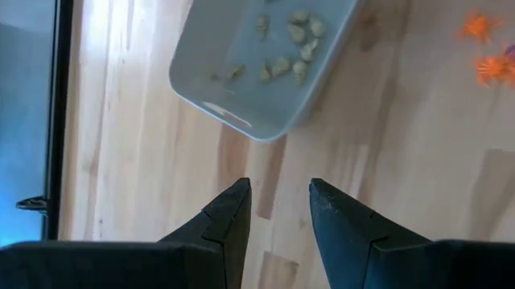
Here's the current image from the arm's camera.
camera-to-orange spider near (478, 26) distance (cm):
22.5
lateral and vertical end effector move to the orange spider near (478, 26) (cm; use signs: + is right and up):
[18.1, 7.7]
